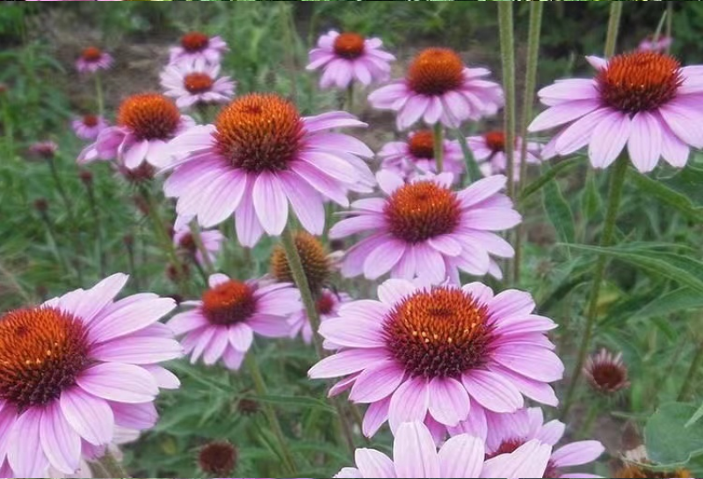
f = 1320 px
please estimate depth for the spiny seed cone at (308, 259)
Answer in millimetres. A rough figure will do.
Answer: roughly 659 millimetres
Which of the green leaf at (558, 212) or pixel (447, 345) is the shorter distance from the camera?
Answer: pixel (447, 345)
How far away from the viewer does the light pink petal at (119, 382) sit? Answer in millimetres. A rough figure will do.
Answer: roughly 454 millimetres
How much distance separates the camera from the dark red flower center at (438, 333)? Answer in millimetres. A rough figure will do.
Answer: roughly 469 millimetres
